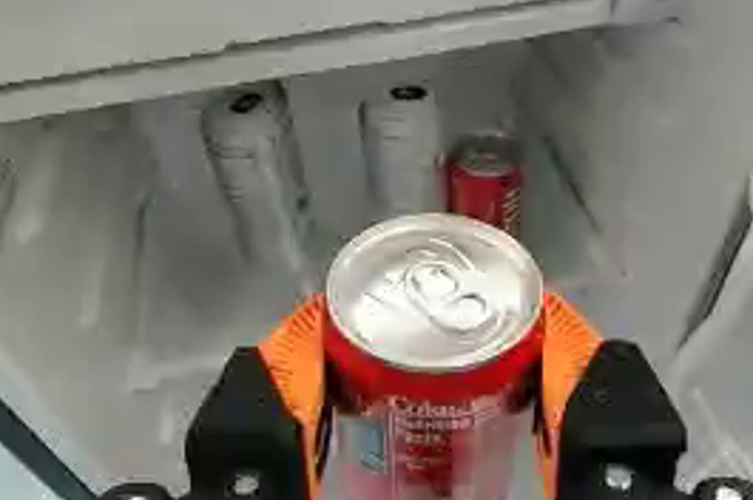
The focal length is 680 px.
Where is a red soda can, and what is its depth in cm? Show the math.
Location: (484, 171)
Opposite edges: (447, 184), (521, 184)
Apparent span = 521 - 447 = 74 px
Actual span ~ 5.2 cm
Depth = focal length * actual span / apparent span = 680 * 5.2 / 74 = 47.8 cm
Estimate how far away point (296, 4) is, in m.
0.262
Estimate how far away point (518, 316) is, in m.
0.162
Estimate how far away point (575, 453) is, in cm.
13.3
